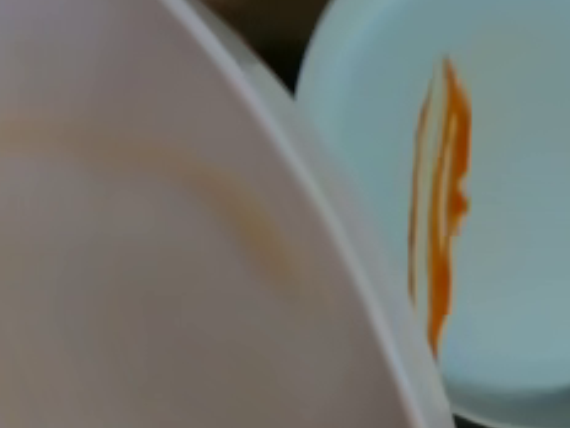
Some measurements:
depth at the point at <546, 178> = 28.7cm
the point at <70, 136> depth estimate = 12.8cm
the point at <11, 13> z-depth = 12.9cm
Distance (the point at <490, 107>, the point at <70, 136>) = 19.5cm
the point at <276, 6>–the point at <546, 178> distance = 11.7cm
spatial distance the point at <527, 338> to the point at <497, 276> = 2.5cm
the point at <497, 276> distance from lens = 27.7cm
